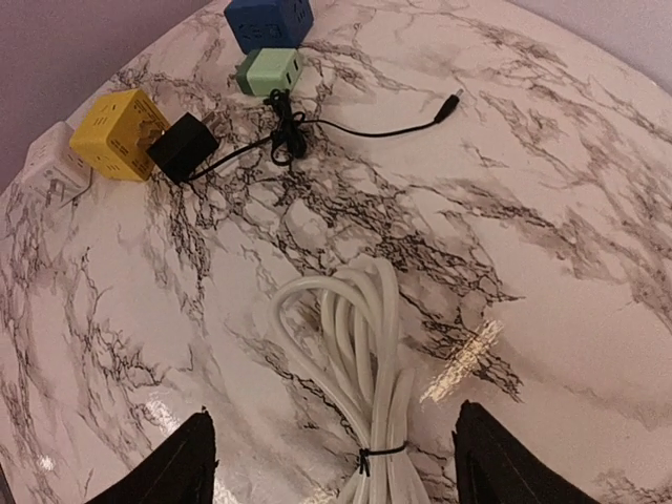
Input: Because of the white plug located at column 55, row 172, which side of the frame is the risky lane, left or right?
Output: left
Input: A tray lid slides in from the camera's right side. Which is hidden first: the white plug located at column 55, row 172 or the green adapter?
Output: the green adapter
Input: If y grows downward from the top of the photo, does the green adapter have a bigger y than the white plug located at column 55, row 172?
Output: no
